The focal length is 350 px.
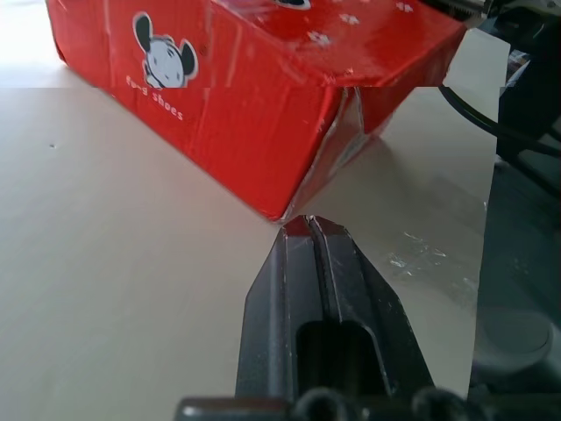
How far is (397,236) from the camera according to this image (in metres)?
0.167

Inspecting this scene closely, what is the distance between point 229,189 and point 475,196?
0.511 feet

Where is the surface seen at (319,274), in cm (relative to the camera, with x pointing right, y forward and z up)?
(0.7, 6.5, -1.2)

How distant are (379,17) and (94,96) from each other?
0.146 m

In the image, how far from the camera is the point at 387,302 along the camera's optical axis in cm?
6.6

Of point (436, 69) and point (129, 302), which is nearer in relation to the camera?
point (129, 302)

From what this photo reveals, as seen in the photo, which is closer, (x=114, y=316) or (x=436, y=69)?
(x=114, y=316)

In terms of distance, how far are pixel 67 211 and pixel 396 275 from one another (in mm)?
135

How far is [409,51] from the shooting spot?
0.451 ft

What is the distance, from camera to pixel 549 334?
314mm

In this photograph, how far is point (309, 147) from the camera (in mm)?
126

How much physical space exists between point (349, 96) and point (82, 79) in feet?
0.492

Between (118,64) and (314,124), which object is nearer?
(314,124)

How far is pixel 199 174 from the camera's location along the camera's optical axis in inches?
6.43

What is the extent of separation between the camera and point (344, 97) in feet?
0.375

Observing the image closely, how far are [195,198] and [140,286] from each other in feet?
0.157

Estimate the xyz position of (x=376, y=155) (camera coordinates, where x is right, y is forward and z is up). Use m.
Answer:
(0.059, 0.213, 0.035)

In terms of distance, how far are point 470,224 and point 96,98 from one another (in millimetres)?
214

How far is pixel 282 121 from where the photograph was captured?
0.127 m

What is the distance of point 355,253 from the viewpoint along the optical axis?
7.3 cm

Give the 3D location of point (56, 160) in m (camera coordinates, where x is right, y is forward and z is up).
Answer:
(-0.094, 0.143, 0.022)
